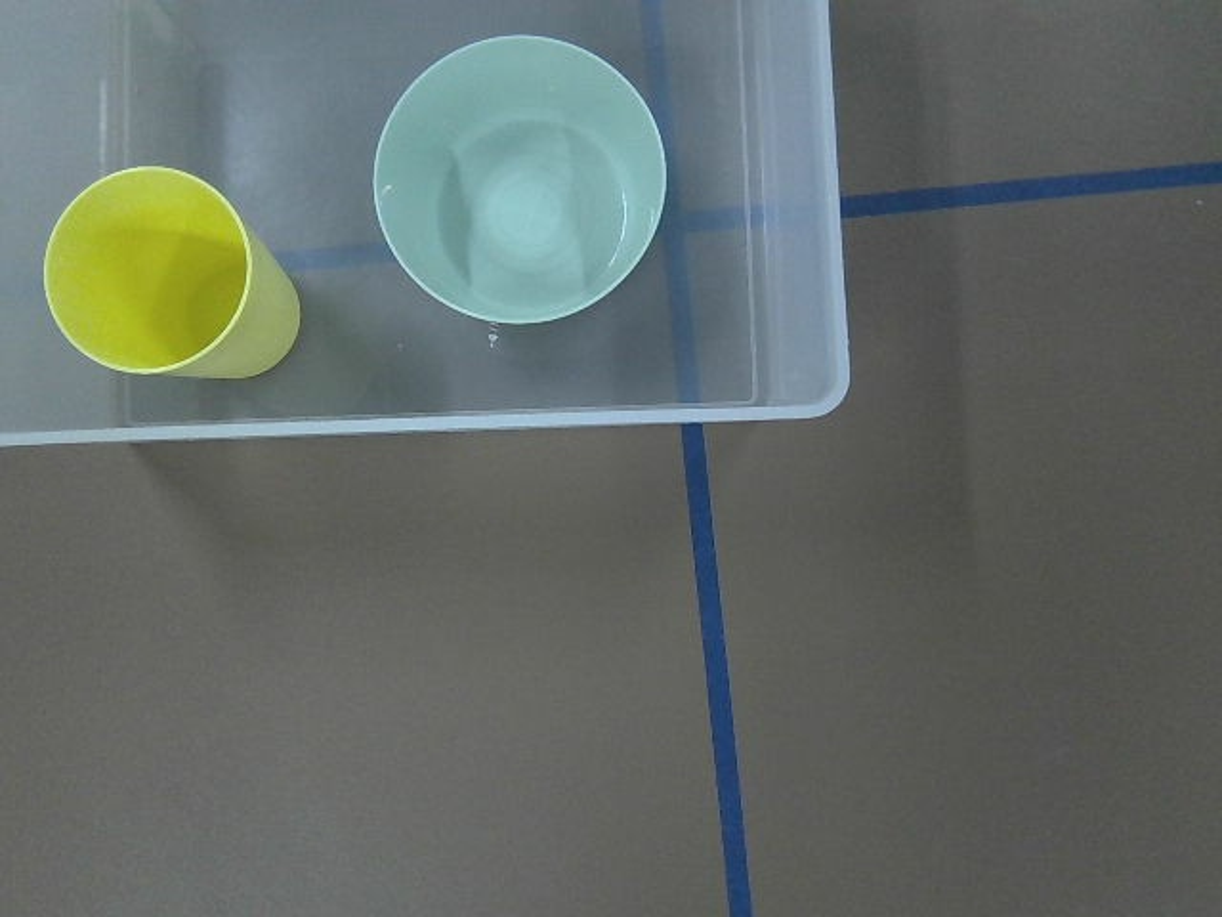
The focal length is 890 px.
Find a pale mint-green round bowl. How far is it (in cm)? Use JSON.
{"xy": [520, 176], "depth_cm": 40.9}
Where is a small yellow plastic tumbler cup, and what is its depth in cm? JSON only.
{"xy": [168, 277], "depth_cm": 38.5}
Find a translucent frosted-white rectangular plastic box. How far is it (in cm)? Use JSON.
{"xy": [793, 287], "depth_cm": 36.1}
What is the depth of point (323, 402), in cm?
40.6
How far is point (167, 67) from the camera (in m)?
0.414
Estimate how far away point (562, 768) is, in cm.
39.6
